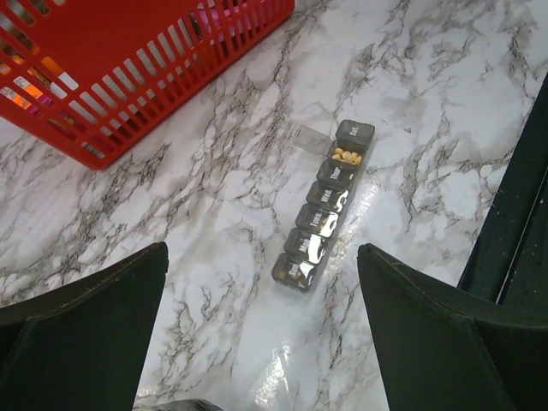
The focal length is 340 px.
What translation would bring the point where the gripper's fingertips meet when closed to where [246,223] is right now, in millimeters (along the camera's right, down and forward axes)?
(-27, -3, 227)

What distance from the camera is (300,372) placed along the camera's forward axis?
0.993 feet

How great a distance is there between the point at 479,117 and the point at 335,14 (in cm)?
26.3

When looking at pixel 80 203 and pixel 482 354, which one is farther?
pixel 80 203

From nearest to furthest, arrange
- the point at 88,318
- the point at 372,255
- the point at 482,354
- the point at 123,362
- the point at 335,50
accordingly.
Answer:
1. the point at 482,354
2. the point at 88,318
3. the point at 123,362
4. the point at 372,255
5. the point at 335,50

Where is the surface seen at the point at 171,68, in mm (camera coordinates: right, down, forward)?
(-130, -175, 414)

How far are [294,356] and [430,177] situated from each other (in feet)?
0.758

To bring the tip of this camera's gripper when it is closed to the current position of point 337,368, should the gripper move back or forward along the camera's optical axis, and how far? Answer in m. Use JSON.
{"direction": "forward", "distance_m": 0.149}

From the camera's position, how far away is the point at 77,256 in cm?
40.0

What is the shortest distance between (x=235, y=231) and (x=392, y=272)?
0.279 metres

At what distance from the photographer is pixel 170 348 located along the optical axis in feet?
1.094

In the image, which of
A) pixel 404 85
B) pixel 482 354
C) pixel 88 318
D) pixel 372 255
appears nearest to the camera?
pixel 482 354

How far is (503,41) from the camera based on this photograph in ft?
1.369

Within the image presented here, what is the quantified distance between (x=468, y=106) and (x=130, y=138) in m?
0.420

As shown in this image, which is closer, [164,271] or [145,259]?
[145,259]

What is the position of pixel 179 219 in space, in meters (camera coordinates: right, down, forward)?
(-0.114, 0.012, 0.395)

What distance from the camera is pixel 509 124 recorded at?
0.367 metres

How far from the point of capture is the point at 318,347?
308 mm

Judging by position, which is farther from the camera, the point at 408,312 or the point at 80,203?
the point at 80,203

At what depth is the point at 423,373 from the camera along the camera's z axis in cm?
8.5

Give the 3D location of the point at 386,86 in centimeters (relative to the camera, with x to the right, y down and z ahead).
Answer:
(13.9, -15.5, 42.1)

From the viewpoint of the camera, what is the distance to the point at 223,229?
0.379 m

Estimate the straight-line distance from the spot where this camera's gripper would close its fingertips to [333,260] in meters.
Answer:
0.204

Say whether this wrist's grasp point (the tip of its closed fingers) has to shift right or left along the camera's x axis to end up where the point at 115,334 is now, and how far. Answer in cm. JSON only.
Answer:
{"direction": "left", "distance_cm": 4.3}

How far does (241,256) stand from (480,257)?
0.236m

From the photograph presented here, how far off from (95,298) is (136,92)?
369mm

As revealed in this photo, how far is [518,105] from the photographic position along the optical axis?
0.375m
